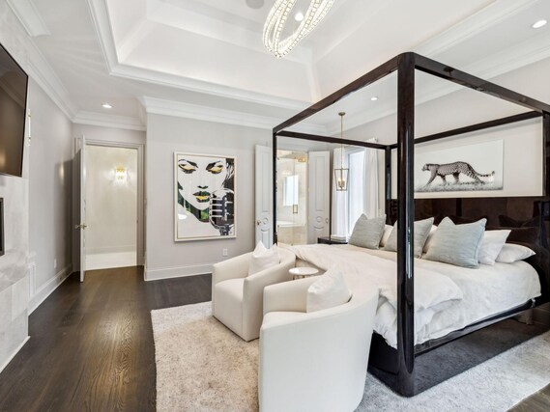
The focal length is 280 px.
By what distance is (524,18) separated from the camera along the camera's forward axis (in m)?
2.33

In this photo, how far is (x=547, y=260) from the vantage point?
8.44 feet

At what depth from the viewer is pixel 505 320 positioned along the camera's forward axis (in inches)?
86.8

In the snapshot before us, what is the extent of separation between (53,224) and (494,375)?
5262 millimetres

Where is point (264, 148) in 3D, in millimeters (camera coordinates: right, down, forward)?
(-181, -1038, 5035)

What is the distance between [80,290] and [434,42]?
208 inches

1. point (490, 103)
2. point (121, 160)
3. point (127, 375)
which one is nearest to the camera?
point (127, 375)

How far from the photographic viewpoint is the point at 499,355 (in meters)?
2.20

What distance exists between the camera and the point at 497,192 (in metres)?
3.02

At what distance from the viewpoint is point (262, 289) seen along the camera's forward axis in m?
2.46

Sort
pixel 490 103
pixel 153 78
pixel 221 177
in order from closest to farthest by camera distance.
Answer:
pixel 490 103 < pixel 153 78 < pixel 221 177

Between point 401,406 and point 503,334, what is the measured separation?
1251mm

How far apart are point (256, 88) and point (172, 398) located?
3.91m

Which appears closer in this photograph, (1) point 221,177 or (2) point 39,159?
(2) point 39,159

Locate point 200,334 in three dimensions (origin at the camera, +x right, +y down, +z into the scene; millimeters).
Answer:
(-680, 1183, 2615)

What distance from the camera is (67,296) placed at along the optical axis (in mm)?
3707

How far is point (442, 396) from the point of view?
1725 mm

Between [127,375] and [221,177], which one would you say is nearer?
[127,375]

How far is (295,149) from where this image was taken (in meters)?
5.32

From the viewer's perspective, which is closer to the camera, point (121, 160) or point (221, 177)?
point (221, 177)

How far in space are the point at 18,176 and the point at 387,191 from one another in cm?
418

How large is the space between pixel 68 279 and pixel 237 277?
323 centimetres

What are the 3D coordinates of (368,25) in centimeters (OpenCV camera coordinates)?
(108, -207, 316)
